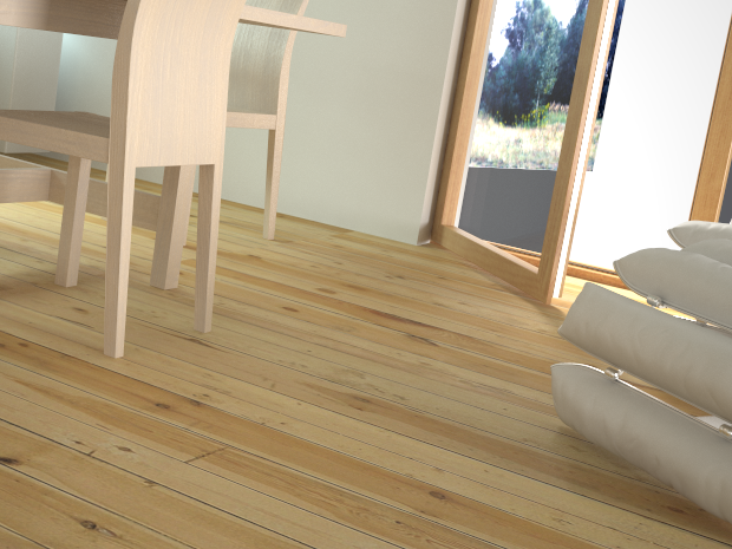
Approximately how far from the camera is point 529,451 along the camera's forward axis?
1992 millimetres

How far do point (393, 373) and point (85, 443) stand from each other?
2.75 ft

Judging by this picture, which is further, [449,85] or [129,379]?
[449,85]

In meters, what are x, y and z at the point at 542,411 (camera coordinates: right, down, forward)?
(0.37, 0.29, 2.25)

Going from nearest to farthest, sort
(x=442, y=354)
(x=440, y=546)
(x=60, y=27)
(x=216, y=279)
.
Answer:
(x=440, y=546) < (x=60, y=27) < (x=442, y=354) < (x=216, y=279)

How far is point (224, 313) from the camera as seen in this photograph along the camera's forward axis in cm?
259

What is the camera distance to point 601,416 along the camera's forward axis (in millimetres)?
1978

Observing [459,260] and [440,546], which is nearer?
[440,546]

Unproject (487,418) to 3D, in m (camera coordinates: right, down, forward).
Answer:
(0.24, 0.29, 2.14)

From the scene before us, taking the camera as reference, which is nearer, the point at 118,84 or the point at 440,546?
the point at 440,546

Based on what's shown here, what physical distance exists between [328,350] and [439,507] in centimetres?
80

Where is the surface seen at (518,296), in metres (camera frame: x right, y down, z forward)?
(0.48, 0.07, 3.38)

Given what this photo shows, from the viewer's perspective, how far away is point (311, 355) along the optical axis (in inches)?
92.8

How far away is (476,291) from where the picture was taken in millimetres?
3363

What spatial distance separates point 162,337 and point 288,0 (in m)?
1.63

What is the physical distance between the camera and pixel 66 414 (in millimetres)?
1770

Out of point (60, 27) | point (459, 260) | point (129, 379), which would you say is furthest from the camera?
point (459, 260)

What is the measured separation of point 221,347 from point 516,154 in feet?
5.22

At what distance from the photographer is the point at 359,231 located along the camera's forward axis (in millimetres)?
4122

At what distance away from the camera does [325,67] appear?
13.5 feet

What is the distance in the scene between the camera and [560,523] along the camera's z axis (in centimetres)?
169

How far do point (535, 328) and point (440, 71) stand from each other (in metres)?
1.30

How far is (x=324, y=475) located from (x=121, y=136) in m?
0.79
